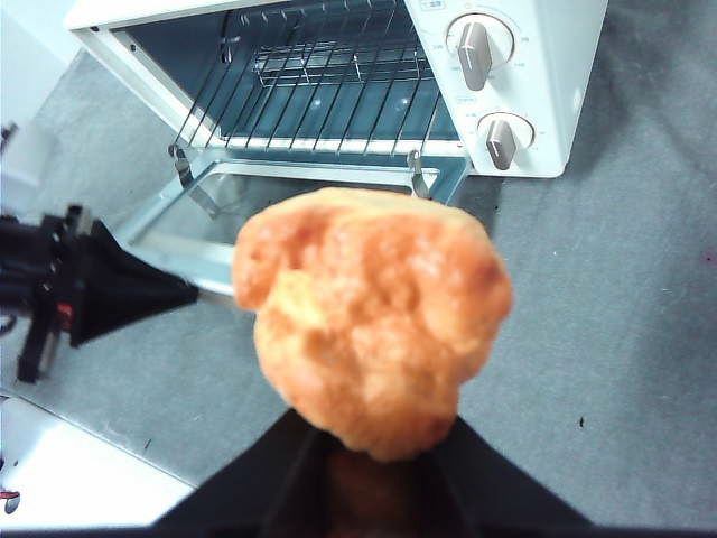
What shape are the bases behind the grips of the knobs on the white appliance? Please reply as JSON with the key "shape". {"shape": "round"}
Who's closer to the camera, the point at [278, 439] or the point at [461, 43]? point at [278, 439]
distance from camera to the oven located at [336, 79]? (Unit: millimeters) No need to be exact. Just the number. 512
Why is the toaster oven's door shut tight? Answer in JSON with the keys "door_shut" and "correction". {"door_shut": false, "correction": "The toaster oven's door is actually open, folded down in front of it."}
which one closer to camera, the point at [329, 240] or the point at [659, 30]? point at [329, 240]
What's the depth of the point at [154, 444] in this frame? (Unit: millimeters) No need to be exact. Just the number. 435
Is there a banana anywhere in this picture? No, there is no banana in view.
